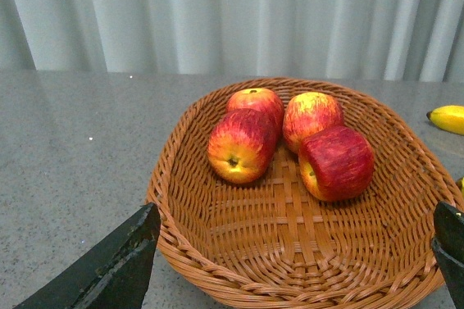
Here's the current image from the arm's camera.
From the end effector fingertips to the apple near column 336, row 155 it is 191 millimeters.
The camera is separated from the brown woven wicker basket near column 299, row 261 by 257 millimeters.
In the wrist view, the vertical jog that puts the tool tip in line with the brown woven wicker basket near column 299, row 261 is 143 millimeters down.
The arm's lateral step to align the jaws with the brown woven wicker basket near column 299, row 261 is 21 millimeters right.
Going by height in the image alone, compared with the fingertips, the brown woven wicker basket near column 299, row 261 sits lower.
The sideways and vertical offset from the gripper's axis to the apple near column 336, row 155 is 56 millimeters right and 85 millimeters down.
